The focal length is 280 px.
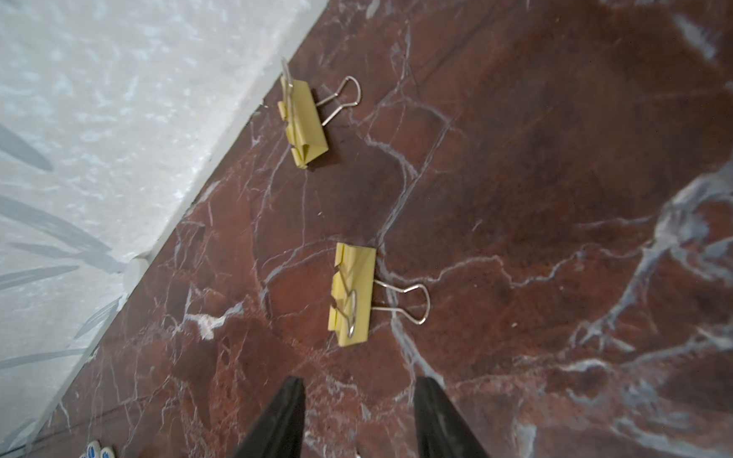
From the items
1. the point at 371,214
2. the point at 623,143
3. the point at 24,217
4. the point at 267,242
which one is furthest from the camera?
the point at 24,217

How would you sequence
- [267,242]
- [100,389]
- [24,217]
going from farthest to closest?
[100,389], [24,217], [267,242]

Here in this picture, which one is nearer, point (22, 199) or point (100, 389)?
point (22, 199)

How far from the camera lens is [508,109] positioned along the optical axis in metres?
0.138

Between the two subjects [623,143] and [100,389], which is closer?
[623,143]

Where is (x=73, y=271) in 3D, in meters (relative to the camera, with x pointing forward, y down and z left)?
(0.303, 0.044, 0.326)

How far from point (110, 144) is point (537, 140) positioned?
30.8 cm

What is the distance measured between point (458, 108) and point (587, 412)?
139 mm

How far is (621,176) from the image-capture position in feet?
0.386

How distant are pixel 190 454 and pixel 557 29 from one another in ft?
1.265

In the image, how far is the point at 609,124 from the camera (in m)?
0.120

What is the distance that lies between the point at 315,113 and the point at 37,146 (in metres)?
0.212

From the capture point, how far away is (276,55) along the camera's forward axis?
0.761 ft

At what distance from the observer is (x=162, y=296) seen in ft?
0.933

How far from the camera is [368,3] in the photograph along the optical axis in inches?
7.05

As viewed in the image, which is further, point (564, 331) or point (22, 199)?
point (22, 199)

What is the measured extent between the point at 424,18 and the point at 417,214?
10.4 cm

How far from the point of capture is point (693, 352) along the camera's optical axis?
10.6cm

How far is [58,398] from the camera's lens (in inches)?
16.77

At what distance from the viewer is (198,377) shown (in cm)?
24.9

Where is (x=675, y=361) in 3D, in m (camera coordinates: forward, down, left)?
(0.108, 0.045, -0.114)

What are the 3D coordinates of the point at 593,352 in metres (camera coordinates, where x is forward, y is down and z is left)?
(0.119, 0.047, -0.093)

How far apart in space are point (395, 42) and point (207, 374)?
11.09 inches
